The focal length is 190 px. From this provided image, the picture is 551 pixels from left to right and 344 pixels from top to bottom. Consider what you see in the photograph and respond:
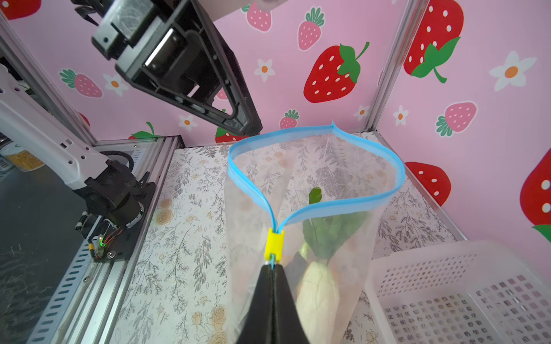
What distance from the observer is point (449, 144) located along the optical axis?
1.568 ft

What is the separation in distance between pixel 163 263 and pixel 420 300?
503mm

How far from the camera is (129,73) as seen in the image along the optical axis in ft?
0.404

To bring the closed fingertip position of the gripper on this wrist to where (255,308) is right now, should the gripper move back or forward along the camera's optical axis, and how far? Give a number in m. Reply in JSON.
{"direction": "back", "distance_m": 0.027}

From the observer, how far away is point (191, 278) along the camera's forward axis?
1.266ft

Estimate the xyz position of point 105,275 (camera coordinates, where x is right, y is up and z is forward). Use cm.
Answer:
(-33.8, -20.5, 38.9)

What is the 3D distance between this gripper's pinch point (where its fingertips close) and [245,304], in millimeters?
319

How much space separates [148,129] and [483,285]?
0.926m

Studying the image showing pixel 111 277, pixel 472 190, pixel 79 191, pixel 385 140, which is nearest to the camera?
pixel 79 191

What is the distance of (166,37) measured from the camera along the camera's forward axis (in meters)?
0.121

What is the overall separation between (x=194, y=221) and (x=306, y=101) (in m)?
0.500

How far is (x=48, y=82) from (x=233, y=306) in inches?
29.50

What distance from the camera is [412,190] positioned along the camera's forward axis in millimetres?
528

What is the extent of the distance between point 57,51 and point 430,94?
0.990 m

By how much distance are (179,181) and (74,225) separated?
24.6cm

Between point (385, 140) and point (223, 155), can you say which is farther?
point (385, 140)

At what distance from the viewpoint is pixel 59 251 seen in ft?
1.378

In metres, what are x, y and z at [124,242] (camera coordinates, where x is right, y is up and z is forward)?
(-0.328, -0.157, 0.426)

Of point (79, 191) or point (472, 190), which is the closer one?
point (79, 191)

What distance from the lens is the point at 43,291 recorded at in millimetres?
368

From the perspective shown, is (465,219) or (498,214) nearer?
(498,214)

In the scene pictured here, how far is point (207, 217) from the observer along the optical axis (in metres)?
0.478

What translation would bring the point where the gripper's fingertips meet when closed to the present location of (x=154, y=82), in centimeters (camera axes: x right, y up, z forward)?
(-7.9, 10.4, 3.6)

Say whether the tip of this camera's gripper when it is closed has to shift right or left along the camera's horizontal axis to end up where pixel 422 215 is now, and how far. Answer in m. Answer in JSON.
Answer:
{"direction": "right", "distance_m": 0.371}

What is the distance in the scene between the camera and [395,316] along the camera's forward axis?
0.337 meters

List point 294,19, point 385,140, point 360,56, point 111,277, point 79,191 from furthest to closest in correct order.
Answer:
1. point 385,140
2. point 360,56
3. point 294,19
4. point 111,277
5. point 79,191

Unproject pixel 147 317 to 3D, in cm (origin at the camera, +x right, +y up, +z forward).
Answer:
(-22.1, -25.1, 34.2)
